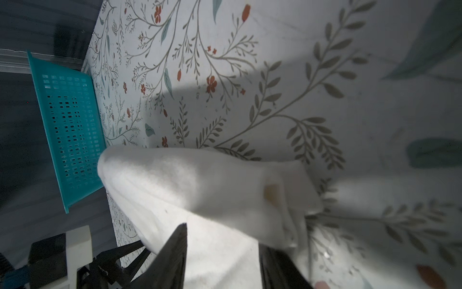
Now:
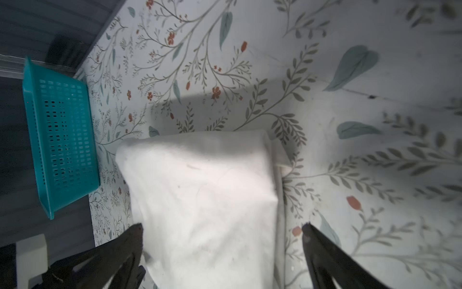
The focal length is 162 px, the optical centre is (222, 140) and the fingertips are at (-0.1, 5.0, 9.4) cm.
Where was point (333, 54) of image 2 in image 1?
[408, 9]
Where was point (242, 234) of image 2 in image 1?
[245, 275]
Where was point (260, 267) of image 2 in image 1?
out of view
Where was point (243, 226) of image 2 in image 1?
[246, 266]
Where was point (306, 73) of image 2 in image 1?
[351, 49]
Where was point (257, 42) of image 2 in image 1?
[265, 3]
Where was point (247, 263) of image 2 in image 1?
out of view
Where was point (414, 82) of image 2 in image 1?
out of view
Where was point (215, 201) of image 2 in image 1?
[211, 233]
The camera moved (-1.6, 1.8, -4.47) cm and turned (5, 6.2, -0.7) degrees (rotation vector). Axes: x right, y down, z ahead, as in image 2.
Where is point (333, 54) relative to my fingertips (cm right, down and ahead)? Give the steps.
In image 1: (408, 9)
Lens distortion: small
With the camera's turn undone = (408, 9) rotated by (-5, -6.2, 0.7) degrees = (364, 44)
Disparity in x = 364 − 333 = 31 px
Pixels from centre = 364 − 222 = 142 px
Depth = (focal length × move right − pixels from centre × move ahead) / disparity = (162 × (-1.6) − 142 × (-4.47)) / 31 = (-259.2 − (-634.74)) / 31 = 375.54 / 31 = 12.1 cm
Right of the camera ≈ 8.3 cm
Down from the camera ≈ -6.1 cm
Offset = (right, down, depth) − fingertips = (8.3, -6.1, 12.1) − (-0.1, 5.0, 9.4) = (8.4, -11.1, 2.7) cm
Between the fingers? no
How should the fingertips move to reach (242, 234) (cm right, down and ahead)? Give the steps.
In image 1: (245, 275)
Lens distortion: small
With the camera's turn undone = (245, 275) rotated by (-5, -6.2, 0.7) degrees = (227, 300)
Disparity in y = 300 − 234 = 66 px
Pixels from centre = 300 − 140 = 160 px
Depth = (focal length × move down − pixels from centre × move ahead) / disparity = (162 × 1.8 − 160 × (-4.47)) / 66 = (291.6 − (-715.2)) / 66 = 1006.8 / 66 = 15.3 cm
Right of the camera ≈ 1.8 cm
Down from the camera ≈ 8.3 cm
Offset = (right, down, depth) − fingertips = (1.8, 8.3, 15.3) − (-0.1, 5.0, 9.4) = (1.9, 3.3, 5.9) cm
Between the fingers? no
